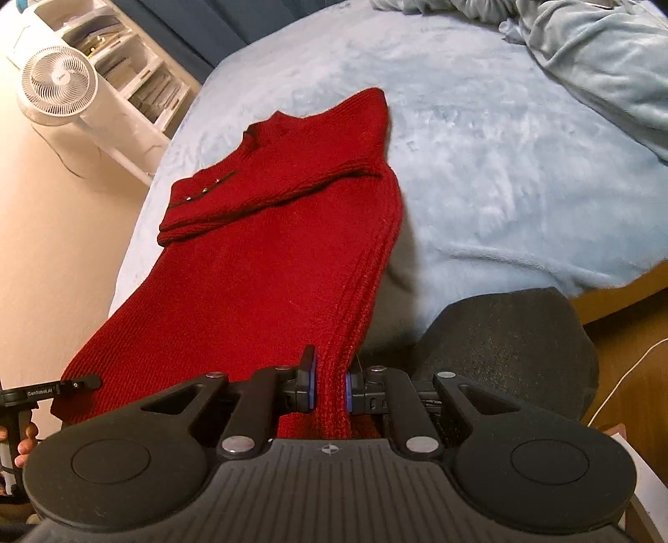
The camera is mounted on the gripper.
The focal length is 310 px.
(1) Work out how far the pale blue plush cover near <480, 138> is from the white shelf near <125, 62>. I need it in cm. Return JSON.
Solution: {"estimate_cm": 156.2}
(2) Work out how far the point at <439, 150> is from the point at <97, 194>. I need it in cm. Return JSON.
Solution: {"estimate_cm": 128.5}
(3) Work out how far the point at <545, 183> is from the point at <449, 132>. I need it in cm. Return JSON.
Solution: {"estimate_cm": 15.8}
